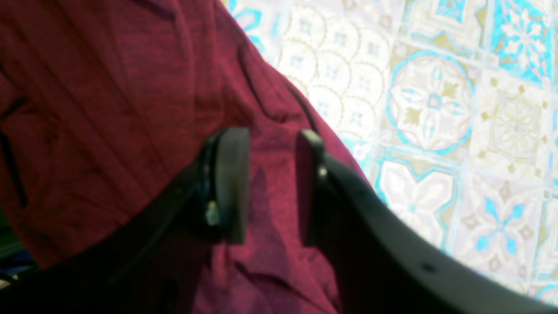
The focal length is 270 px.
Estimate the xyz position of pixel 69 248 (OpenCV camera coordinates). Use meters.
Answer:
(-0.111, 0.048, 0.136)

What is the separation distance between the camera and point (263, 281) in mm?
176

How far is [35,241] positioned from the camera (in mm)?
134

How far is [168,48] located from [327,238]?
149mm

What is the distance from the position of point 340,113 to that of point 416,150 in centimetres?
7.2

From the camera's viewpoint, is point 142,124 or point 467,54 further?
point 467,54

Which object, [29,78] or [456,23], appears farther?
[456,23]

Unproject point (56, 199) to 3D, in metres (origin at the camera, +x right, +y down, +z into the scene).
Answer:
(-0.117, 0.022, 0.136)

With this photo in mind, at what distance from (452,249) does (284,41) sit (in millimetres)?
213

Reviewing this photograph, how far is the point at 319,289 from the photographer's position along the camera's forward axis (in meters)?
0.18

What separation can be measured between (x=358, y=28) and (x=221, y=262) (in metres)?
0.20

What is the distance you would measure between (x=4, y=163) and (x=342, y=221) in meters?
0.17

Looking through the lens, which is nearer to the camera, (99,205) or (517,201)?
(99,205)

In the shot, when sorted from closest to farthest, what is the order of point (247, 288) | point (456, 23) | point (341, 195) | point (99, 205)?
point (341, 195)
point (99, 205)
point (247, 288)
point (456, 23)

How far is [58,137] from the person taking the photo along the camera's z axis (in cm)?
14.3

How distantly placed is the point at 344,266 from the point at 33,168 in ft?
0.52

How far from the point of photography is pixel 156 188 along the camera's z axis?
14.7 cm

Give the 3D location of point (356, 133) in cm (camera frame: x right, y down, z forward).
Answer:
(5.9, -1.8, 21.1)

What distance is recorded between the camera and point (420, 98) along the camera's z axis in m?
0.23

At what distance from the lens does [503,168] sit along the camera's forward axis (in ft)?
0.81

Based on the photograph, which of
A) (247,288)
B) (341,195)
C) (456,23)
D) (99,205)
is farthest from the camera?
(456,23)

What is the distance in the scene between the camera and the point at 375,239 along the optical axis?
0.203 ft

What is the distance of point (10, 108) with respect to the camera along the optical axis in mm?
144
